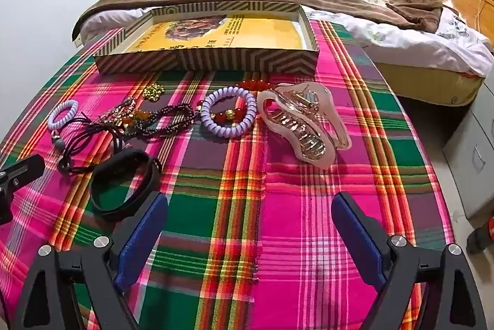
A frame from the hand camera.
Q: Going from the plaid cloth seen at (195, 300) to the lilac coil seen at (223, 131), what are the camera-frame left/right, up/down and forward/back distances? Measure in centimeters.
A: 1 right; 11 up; 9 forward
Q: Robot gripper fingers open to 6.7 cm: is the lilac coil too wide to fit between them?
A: no
